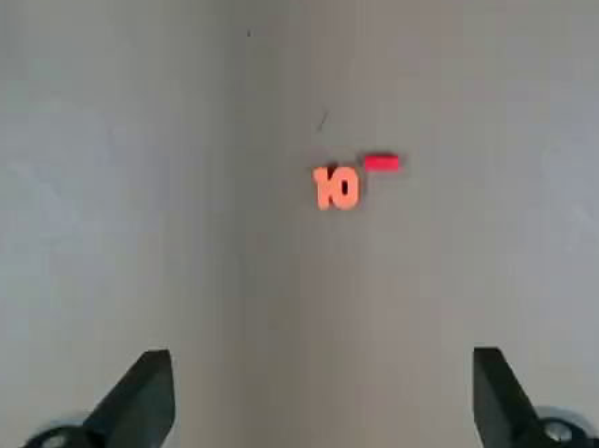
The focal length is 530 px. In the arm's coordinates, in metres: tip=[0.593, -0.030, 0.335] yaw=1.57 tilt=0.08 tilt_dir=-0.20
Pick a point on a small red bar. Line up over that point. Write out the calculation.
Small red bar: pixel (374, 160)
Going straight down, the gripper lands at: (353, 158)
Offset right in the picture ~ 0.018 m
Offset up in the picture ~ -0.001 m
Picture right, in the arm's axes = (cos(yaw), sin(yaw)) = (cos(1.57), sin(1.57)) = (0.001, 1.000)
Picture up, in the arm's axes = (-sin(yaw), cos(yaw)) = (-1.000, 0.001)
Move = offset right * picture right + offset up * picture up = 0.018 * (0.001, 1.000) + (-0.001) * (-1.000, 0.001) = (0.001, 0.018) m
Target = tip + move = (0.593, -0.030) + (0.001, 0.018) = (0.594, -0.012) m
Length of the move = sqrt(0.001**2 + 0.018**2) = 0.018 m
Already lined up (within 0.02 m)? 0.018 < 0.02, so yes
